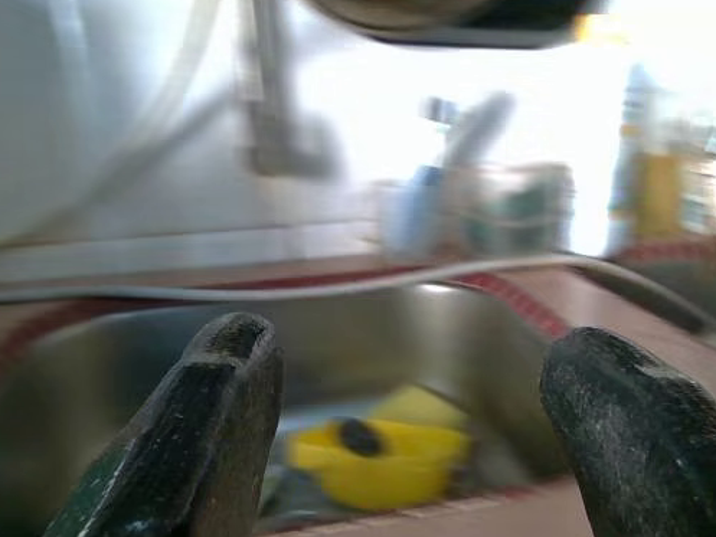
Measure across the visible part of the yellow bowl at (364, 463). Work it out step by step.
Real span ≈ 12.3 cm
Edges: (288, 455), (449, 473)
Apparent span = √((449 − 288)² + (473 − 455)²) = 162 px
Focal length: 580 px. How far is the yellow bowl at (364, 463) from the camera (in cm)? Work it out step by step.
Distance = focal length × real span ÷ apparent span = 580 × 12.3 ÷ 162 = 44.0 cm
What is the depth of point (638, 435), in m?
0.072
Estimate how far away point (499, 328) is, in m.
0.510
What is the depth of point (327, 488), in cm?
42.8
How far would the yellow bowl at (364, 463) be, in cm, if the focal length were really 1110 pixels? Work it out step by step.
Distance = focal length × real span ÷ apparent span = 1110 × 12.3 ÷ 162 = 84.3 cm
